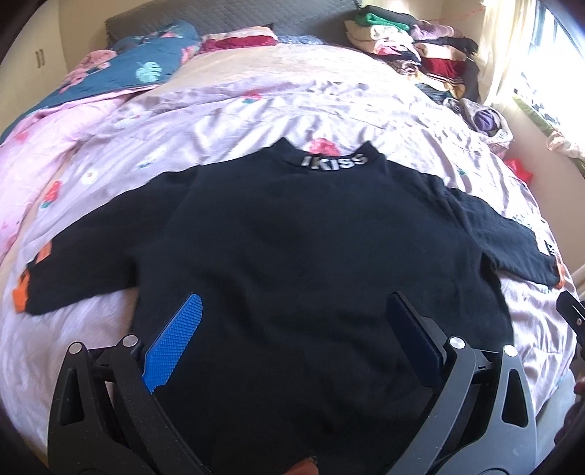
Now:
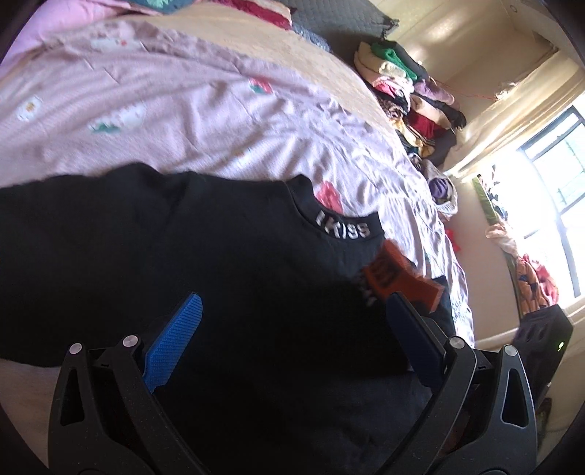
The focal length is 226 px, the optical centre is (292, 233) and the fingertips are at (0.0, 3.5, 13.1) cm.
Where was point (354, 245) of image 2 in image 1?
[350, 172]
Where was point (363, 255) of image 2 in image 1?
[364, 177]
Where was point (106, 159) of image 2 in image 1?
[146, 179]
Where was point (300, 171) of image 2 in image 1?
[286, 137]
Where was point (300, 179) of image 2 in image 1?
[281, 140]
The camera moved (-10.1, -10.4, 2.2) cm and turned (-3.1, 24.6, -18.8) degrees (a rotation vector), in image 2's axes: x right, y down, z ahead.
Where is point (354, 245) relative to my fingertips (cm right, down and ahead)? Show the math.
Same point in image 1: (350, 172)
Lens distortion: small
Corrected for the turn = (350, 172) rotated by (3.1, -24.6, 18.8) degrees = (272, 167)
Parallax in x = 272 - 354 = -82 px
Pixels from centre = 272 - 292 = -20 px
Depth = (focal length × move right - pixels from centre × move ahead) / parallax = (226 × (-10.1) - (-20) × 2.2) / (-82) = (-2282.6 - (-44)) / (-82) = -2238.6 / (-82) = 27.3 cm
Right of the camera ≈ 7.7 cm
Down from the camera ≈ 1.6 cm
Offset = (right, down, depth) - fingertips = (7.7, 1.6, 27.3) - (0.0, 3.5, 13.1) = (7.7, -1.9, 14.2) cm
Between the fingers? no
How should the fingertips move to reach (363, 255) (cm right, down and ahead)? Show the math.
Same point in image 1: (364, 177)
Lens distortion: small
Corrected for the turn = (364, 177) rotated by (3.1, -24.6, 18.8) degrees = (282, 177)
Parallax in x = 282 - 363 = -81 px
Pixels from centre = 282 - 292 = -10 px
Depth = (focal length × move right - pixels from centre × move ahead) / parallax = (226 × (-10.1) - (-10) × 2.2) / (-81) = (-2282.6 - (-22)) / (-81) = -2260.6 / (-81) = 27.9 cm
Right of the camera ≈ 9.2 cm
Down from the camera ≈ 2.9 cm
Offset = (right, down, depth) - fingertips = (9.2, 2.9, 27.9) - (0.0, 3.5, 13.1) = (9.2, -0.6, 14.8) cm
Between the fingers? no
